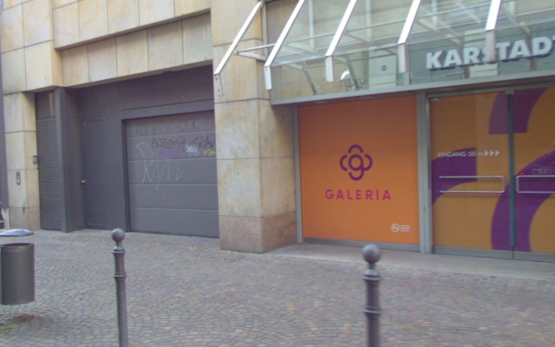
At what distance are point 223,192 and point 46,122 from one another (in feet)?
18.1

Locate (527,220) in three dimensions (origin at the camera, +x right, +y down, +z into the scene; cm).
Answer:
(325, 60, 723)

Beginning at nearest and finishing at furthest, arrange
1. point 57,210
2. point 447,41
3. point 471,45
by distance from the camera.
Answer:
point 447,41, point 471,45, point 57,210

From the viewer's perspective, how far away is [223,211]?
338 inches

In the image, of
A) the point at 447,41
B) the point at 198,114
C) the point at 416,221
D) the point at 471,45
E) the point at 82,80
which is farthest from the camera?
the point at 82,80

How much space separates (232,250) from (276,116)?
7.20ft

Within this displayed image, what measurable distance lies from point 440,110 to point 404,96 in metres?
0.55

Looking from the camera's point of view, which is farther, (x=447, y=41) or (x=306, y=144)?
(x=306, y=144)

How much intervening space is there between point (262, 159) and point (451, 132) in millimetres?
2738

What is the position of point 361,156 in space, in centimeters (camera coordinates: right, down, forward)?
(129, -26, 843)

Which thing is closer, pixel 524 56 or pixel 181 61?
pixel 524 56

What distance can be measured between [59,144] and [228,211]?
485cm

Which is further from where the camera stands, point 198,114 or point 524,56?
point 198,114

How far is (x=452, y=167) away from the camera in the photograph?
7.73 m

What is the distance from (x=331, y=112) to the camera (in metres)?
8.66

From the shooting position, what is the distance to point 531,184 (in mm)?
7187

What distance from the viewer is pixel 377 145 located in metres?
8.23

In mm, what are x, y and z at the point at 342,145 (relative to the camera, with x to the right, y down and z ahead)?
(1011, -439, 8583)

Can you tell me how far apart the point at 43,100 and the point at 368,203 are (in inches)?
305

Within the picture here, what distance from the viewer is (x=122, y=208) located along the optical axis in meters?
10.9

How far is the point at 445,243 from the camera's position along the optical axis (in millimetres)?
7790

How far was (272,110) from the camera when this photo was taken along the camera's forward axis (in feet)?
27.5

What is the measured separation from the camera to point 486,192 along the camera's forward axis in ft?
24.6
